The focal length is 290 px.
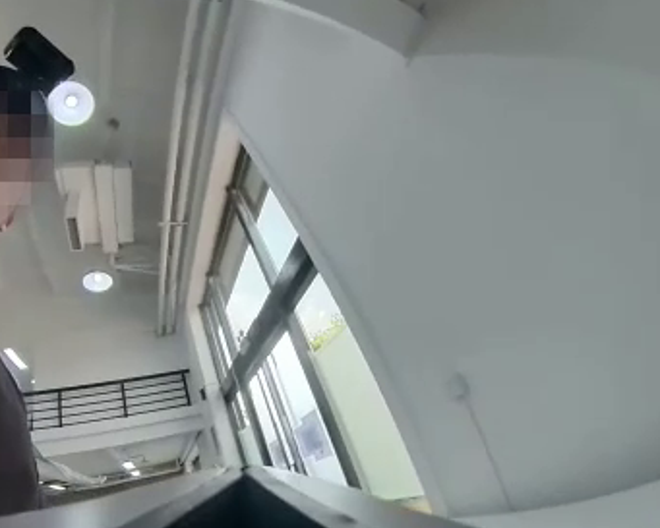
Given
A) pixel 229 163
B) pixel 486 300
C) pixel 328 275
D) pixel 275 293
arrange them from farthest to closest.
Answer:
pixel 229 163 > pixel 275 293 > pixel 328 275 > pixel 486 300

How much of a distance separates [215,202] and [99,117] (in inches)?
72.37

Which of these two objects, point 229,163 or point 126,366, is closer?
point 229,163

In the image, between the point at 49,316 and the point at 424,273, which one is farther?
the point at 49,316

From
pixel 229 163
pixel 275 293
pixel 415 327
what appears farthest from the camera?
pixel 229 163

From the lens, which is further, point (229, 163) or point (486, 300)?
point (229, 163)

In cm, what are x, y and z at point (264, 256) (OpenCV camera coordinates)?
(-66.4, -9.0, 296.1)

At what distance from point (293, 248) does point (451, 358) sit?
160.3 centimetres

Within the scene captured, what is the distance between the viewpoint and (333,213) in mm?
1750

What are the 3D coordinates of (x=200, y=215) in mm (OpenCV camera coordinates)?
(-1718, -713, 3718)

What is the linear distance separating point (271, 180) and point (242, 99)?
108.7cm

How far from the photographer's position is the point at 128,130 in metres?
3.002

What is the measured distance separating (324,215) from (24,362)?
6241 millimetres

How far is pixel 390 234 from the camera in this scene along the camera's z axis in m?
1.443

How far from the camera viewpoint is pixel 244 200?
3.480 metres

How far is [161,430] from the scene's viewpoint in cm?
416.5

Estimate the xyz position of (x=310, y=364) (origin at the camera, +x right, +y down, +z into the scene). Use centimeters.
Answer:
(-14.1, 85.4, 240.3)

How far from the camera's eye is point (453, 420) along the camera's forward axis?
3.734 feet

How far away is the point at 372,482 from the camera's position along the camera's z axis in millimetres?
1866

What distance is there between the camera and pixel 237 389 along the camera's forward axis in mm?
3762

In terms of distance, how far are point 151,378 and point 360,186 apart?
5.443m

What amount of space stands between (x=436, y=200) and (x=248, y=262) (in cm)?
270.0

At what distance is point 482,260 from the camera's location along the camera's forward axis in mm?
1104
